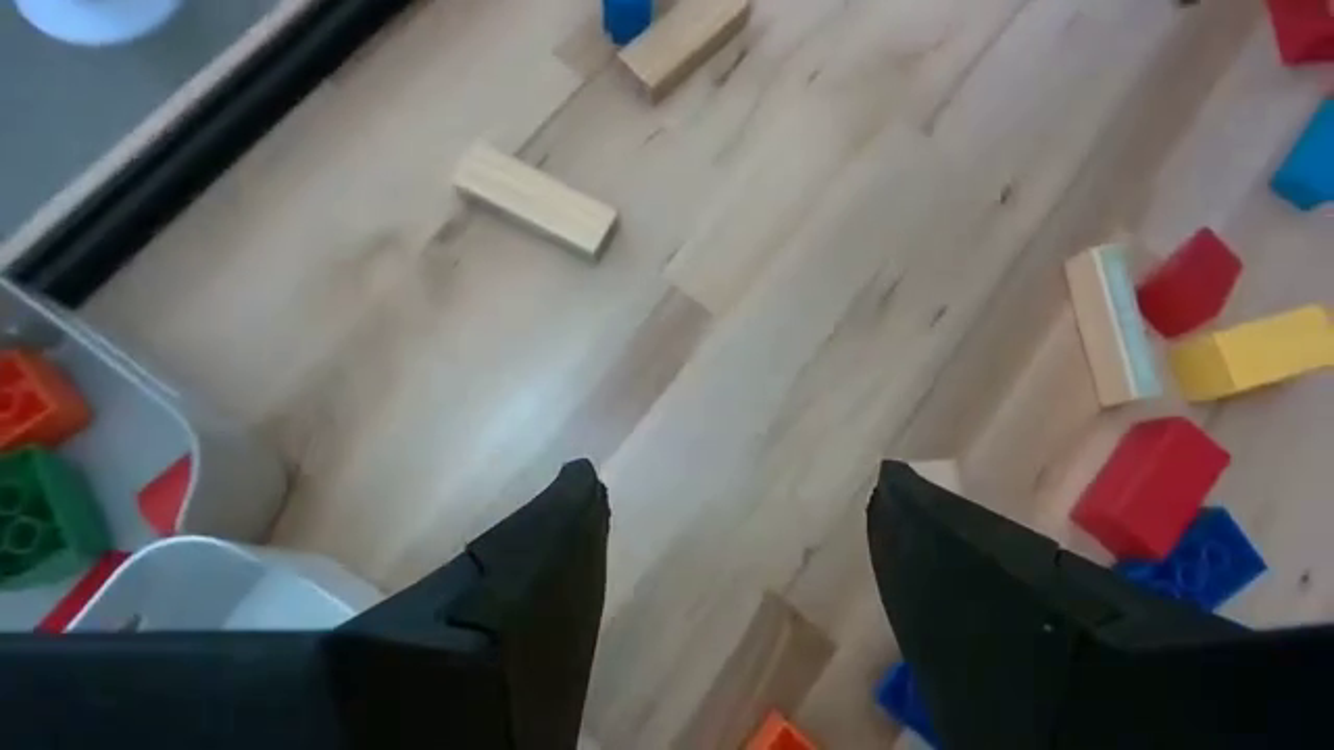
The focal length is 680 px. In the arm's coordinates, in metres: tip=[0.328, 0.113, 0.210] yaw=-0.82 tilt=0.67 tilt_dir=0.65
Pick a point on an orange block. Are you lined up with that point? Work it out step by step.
Orange block: pixel (44, 407)
Going straight down, the gripper lands at: (661, 563)
Offset right in the image: about -0.251 m
Offset up in the image: about 0.058 m
Image right, in the arm's axes = (cos(yaw), sin(yaw)) = (cos(-0.82), sin(-0.82)) = (0.682, -0.731)
Image up, in the arm's axes = (-sin(yaw), cos(yaw)) = (0.731, 0.682)
Move = offset right * image right + offset up * image up = -0.251 * (0.682, -0.731) + 0.058 * (0.731, 0.682) = (-0.129, 0.223) m
Target = tip + move = (0.328, 0.113) + (-0.129, 0.223) = (0.199, 0.336) m
Distance to move = sqrt((-0.129)^2 + 0.223^2) = 0.258 m
Lined up (within 0.02 m)? 0.258 >= 0.02, so no
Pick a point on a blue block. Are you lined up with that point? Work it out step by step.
Blue block: pixel (1212, 565)
Going straight down, the gripper lands at: (661, 563)
Offset right in the image: about 0.244 m
Offset up in the image: about -0.002 m
Image right, in the arm's axes = (cos(yaw), sin(yaw)) = (cos(-0.82), sin(-0.82)) = (0.682, -0.731)
Image up, in the arm's axes = (-sin(yaw), cos(yaw)) = (0.731, 0.682)
Move = offset right * image right + offset up * image up = 0.244 * (0.682, -0.731) + (-0.002) * (0.731, 0.682) = (0.165, -0.180) m
Target = tip + move = (0.328, 0.113) + (0.165, -0.180) = (0.493, -0.067) m
Distance to move = sqrt(0.165^2 + (-0.180)^2) = 0.244 m
Lined up (within 0.02 m)? 0.244 >= 0.02, so no
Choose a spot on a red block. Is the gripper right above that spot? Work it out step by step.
Red block: pixel (1141, 501)
Going straight down, the gripper lands at: (661, 563)
Offset right in the image: about 0.206 m
Offset up in the image: about 0.025 m
Image right, in the arm's axes = (cos(yaw), sin(yaw)) = (cos(-0.82), sin(-0.82)) = (0.682, -0.731)
Image up, in the arm's axes = (-sin(yaw), cos(yaw)) = (0.731, 0.682)
Move = offset right * image right + offset up * image up = 0.206 * (0.682, -0.731) + 0.025 * (0.731, 0.682) = (0.159, -0.134) m
Target = tip + move = (0.328, 0.113) + (0.159, -0.134) = (0.487, -0.021) m
Distance to move = sqrt(0.159^2 + (-0.134)^2) = 0.208 m
Lined up (within 0.02 m)? 0.208 >= 0.02, so no
